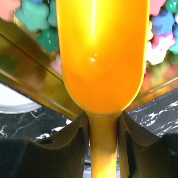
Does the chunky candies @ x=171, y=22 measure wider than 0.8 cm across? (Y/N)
Y.
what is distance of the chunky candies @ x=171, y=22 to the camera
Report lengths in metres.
About 0.141 m from the camera.
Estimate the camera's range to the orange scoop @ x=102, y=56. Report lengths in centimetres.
Around 13.0 cm.
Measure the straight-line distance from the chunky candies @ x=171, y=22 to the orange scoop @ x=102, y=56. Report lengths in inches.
About 2.7 in apart.
